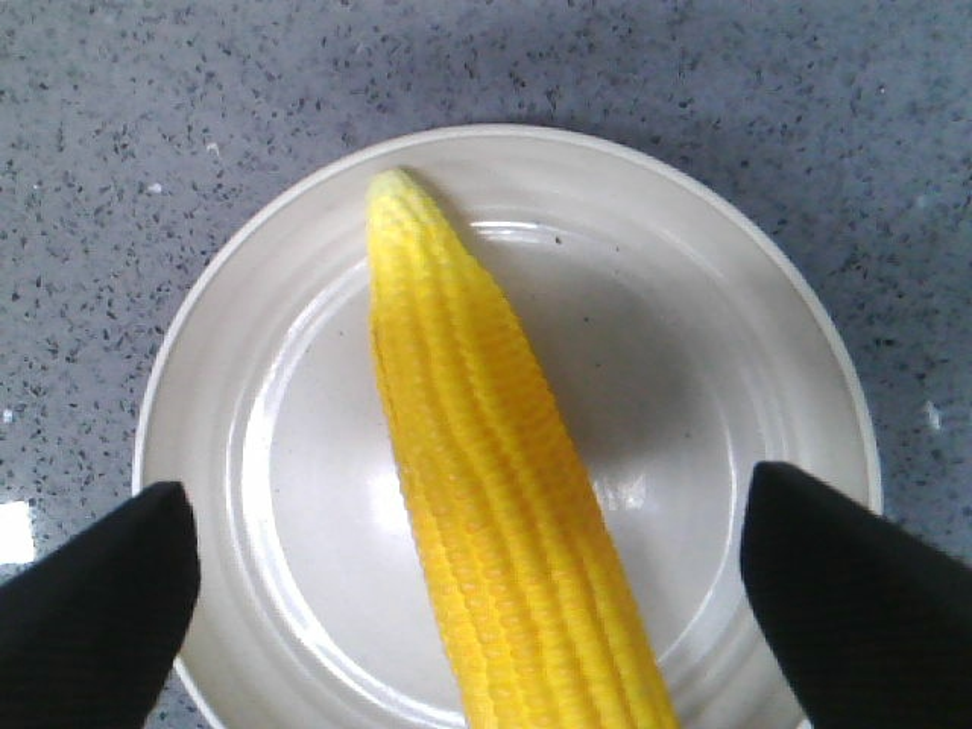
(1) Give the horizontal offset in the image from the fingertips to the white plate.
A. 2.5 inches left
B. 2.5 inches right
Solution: B
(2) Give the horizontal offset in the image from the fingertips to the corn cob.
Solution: 0.6 inches right.
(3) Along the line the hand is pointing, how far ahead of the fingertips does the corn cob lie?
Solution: 1.1 inches.
